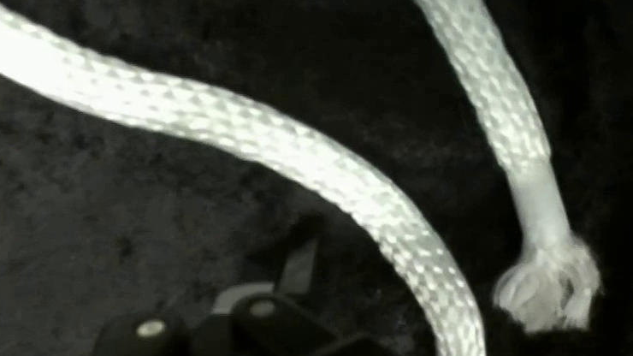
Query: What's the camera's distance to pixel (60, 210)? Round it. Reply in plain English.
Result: The camera is 17 centimetres from pixel (60, 210).
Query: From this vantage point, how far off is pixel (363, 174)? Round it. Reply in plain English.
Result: Its depth is about 16 centimetres.
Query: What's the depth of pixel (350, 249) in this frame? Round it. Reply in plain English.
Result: Estimated at 17 centimetres.
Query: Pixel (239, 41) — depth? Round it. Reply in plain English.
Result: Close to 15 centimetres.
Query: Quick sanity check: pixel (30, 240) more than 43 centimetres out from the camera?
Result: no
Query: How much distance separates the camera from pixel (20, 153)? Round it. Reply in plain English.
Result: The camera is 17 centimetres from pixel (20, 153).
